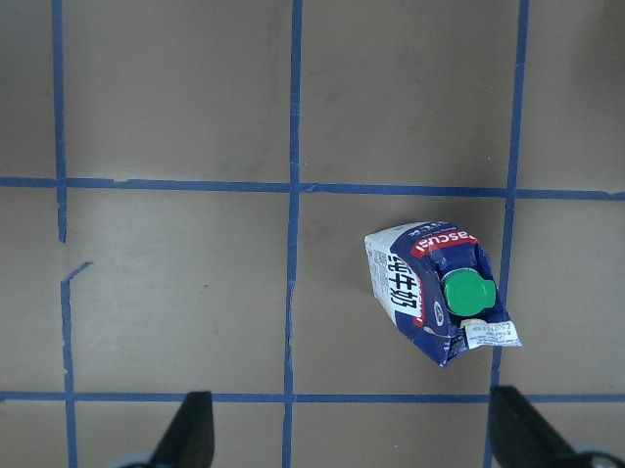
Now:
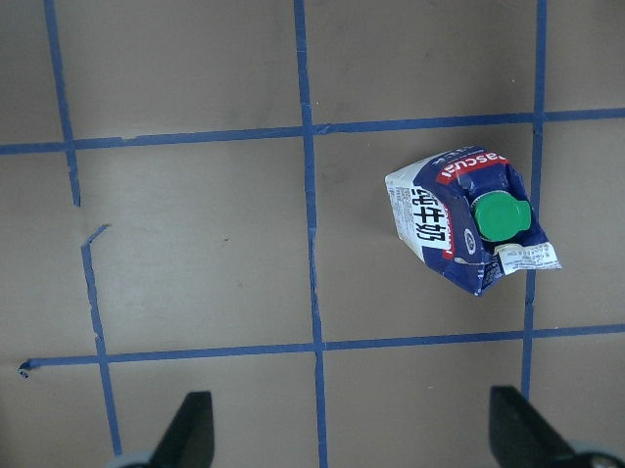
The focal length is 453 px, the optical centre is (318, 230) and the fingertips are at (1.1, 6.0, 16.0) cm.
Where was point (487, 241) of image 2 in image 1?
[454, 314]
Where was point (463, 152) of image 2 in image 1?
[437, 227]
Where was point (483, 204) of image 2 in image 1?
[452, 280]
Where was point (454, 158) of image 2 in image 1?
[428, 232]
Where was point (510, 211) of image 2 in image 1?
[477, 290]
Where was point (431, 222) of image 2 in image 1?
[404, 289]
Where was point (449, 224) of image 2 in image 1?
[420, 293]
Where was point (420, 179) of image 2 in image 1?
[396, 248]
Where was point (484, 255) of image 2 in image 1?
[451, 328]
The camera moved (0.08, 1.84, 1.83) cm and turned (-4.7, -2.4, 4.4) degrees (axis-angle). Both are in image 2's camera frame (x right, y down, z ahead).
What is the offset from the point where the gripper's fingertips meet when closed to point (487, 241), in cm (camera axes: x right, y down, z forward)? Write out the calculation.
In image 1: (454, 314)
Lens distortion: small
Corrected for the turn = (454, 314) rotated by (4.7, 2.4, -4.4) degrees = (478, 266)
Shift in y = 266 - 241 = 25 px
Pixels from centre = 266 - 230 = 36 px
Depth = (focal length * move down - pixels from centre * move ahead) / shift = (453 * 1.84 - 36 * 1.83) / 25 = (833.52 - 65.88) / 25 = 767.64 / 25 = 30.7 cm
Right of the camera = (x - centre x) * depth / focal length = (487 - 318) * 30.7 / 453 = 11.5 cm
Down from the camera = (y - centre y) * depth / focal length = (241 - 230) * 30.7 / 453 = 0.7 cm
Offset = (right, down, depth) - fingertips = (11.5, 0.7, 30.7) - (1.1, 6.0, 16.0) = (10.4, -5.3, 14.7) cm
Between the fingers? no
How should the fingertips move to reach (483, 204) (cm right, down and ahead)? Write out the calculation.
In image 1: (452, 280)
Lens distortion: small
Corrected for the turn = (452, 280) rotated by (4.7, 2.4, -4.4) degrees = (474, 232)
Shift in y = 232 - 204 = 28 px
Pixels from centre = 232 - 230 = 2 px
Depth = (focal length * move down - pixels from centre * move ahead) / shift = (453 * 1.84 - 2 * 1.83) / 28 = (833.52 - 3.66) / 28 = 829.86 / 28 = 29.6 cm
Right of the camera = (x - centre x) * depth / focal length = (483 - 318) * 29.6 / 453 = 10.8 cm
Down from the camera = (y - centre y) * depth / focal length = (204 - 230) * 29.6 / 453 = -1.7 cm
Offset = (right, down, depth) - fingertips = (10.8, -1.7, 29.6) - (1.1, 6.0, 16.0) = (9.7, -7.7, 13.6) cm
Between the fingers? no
